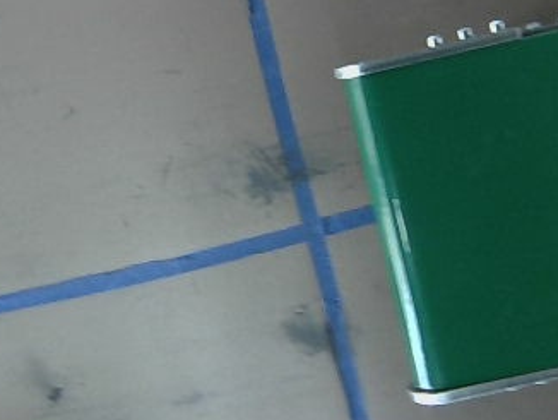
Prompt: Estimate the true distance between pixel (x=456, y=45) and pixel (x=108, y=227). Tell me briefly.
Response: The distance is about 20.5 cm.

Prompt: Check whether the distance from the camera to pixel (x=317, y=196) is below 60 cm. (Y/N)
Response: Y

Prompt: Checking: how far is pixel (x=372, y=396) from my camera right now? Tell me briefly.
Response: Approximately 44.1 cm.

Prompt: i need the depth for pixel (x=517, y=364)
Tell me briefly.
Response: It's 36.5 cm away.

Prompt: please estimate depth for pixel (x=108, y=227)
Tell me briefly.
Response: It's 42.8 cm away.

